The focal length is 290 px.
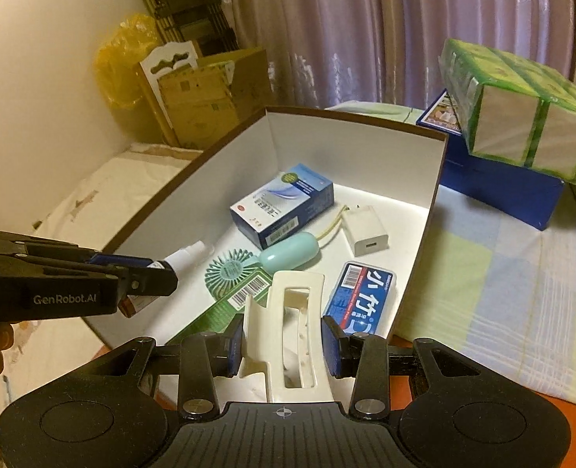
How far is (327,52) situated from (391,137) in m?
1.325

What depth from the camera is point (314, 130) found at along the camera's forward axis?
37.0cm

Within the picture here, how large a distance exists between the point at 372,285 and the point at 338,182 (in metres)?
0.195

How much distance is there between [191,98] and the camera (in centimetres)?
103.4

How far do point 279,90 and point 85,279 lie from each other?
180.0 cm

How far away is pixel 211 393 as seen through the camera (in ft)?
0.198

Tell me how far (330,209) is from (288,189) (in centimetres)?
6.5

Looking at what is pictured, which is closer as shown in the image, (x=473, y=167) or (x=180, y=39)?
(x=473, y=167)

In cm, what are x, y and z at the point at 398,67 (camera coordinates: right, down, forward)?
(50.3, -77.0, 112.4)

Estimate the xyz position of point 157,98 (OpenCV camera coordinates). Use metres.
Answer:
(-0.567, -0.603, 1.096)

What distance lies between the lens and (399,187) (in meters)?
0.362

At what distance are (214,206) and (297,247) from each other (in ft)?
0.386

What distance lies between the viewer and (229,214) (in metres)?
0.386

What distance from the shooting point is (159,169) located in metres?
1.124

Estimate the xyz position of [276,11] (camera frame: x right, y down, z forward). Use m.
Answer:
(-0.058, -1.215, 1.256)

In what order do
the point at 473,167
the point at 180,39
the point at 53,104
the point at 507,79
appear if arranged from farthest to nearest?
the point at 180,39
the point at 53,104
the point at 473,167
the point at 507,79

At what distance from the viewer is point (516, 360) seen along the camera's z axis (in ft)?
0.675

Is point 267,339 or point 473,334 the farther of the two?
point 473,334

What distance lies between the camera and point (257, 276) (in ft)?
0.863

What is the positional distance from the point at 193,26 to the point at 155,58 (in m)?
0.484

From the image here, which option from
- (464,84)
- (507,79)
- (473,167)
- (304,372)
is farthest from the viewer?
(473,167)

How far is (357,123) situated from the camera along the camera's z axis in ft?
1.090

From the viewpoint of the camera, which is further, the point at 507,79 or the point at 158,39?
the point at 158,39
